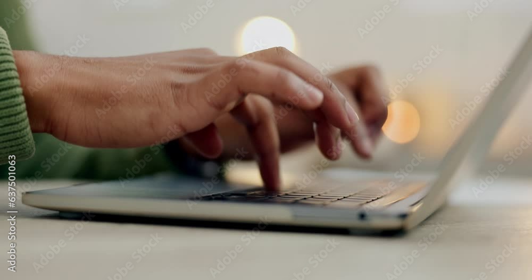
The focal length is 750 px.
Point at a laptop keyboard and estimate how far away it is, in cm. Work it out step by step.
Pixel: (310, 195)
Opposite edges: (201, 198), (388, 192)
Span in the image = sqrt((388 - 201)**2 + (198 - 192)**2) = 187 px
Physical span ~ 10.5 cm
Depth = focal length * physical span / span in the image = 750 * 10.5 / 187 = 42.1 cm
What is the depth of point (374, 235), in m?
0.362
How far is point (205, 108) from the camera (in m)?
0.446
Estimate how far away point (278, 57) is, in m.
0.448
